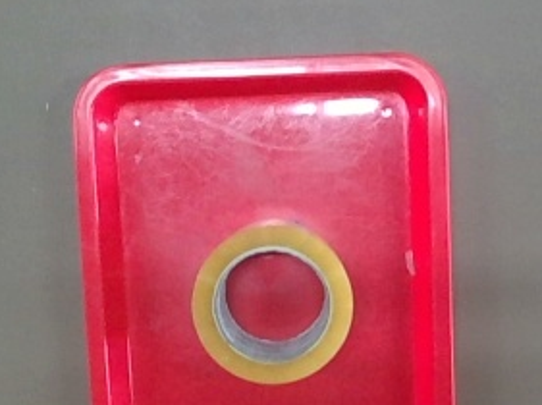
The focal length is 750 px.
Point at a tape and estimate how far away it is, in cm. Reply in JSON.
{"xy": [261, 361], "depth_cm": 52.4}
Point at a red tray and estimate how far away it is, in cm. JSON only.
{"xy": [195, 155], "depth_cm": 56.4}
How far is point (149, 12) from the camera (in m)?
0.558
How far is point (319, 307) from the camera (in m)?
0.572
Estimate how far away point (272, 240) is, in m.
0.517
